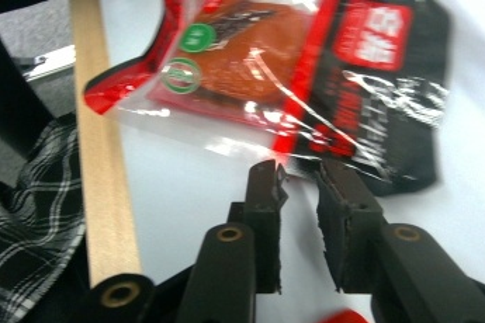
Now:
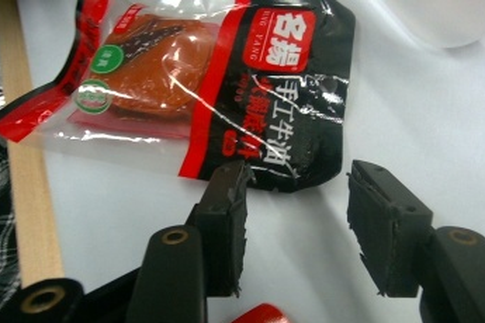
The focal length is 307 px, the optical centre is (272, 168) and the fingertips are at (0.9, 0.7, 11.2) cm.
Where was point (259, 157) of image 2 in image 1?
[348, 156]
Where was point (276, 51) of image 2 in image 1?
[368, 46]
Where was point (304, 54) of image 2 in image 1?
[397, 51]
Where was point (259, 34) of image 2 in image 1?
[351, 26]
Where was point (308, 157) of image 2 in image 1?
[399, 162]
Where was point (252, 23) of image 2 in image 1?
[344, 13]
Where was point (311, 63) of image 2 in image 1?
[404, 63]
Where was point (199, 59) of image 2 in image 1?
[290, 47]
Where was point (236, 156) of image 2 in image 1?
[324, 152]
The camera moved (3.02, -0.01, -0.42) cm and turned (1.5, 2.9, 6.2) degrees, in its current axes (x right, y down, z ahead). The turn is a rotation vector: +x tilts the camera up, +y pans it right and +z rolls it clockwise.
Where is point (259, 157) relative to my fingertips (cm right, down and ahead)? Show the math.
In image 1: (348, 156)
Lens distortion: small
Without the rotation = (348, 156) rotated by (-1.5, -2.9, -6.2) degrees = (330, 157)
Disparity in x = 330 - 259 = 71 px
Pixels from centre = 330 - 272 = 58 px
Depth = (focal length * move right - pixels from centre * move ahead) / disparity = (307 * 3.02 - 58 * (-0.42)) / 71 = (927.14 - (-24.36)) / 71 = 951.5 / 71 = 13.4 cm
Right of the camera = (x - centre x) * depth / focal length = (259 - 272) * 13.4 / 307 = -0.6 cm
Down from the camera = (y - centre y) * depth / focal length = (157 - 168) * 13.4 / 307 = -0.5 cm
From the fingertips = (right, down, depth) - fingertips = (-0.6, -0.5, 13.4) - (0.9, 0.7, 11.2) = (-1.5, -1.2, 2.2) cm
If I closed now, would that point be between the fingertips? no
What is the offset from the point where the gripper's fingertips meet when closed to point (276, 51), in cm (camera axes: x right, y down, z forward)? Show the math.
In image 1: (368, 46)
Lens distortion: small
Without the rotation = (368, 46) rotated by (-1.5, -2.9, -6.2) degrees = (337, 48)
Disparity in x = 337 - 276 = 61 px
Pixels from centre = 337 - 272 = 65 px
Depth = (focal length * move right - pixels from centre * move ahead) / disparity = (307 * 3.02 - 65 * (-0.42)) / 61 = (927.14 - (-27.3)) / 61 = 954.44 / 61 = 15.6 cm
Right of the camera = (x - centre x) * depth / focal length = (276 - 272) * 15.6 / 307 = 0.2 cm
Down from the camera = (y - centre y) * depth / focal length = (51 - 168) * 15.6 / 307 = -5.9 cm
From the fingertips = (right, down, depth) - fingertips = (0.2, -5.9, 15.6) - (0.9, 0.7, 11.2) = (-0.7, -6.6, 4.4) cm
If I closed now, would that point be between the fingertips? no
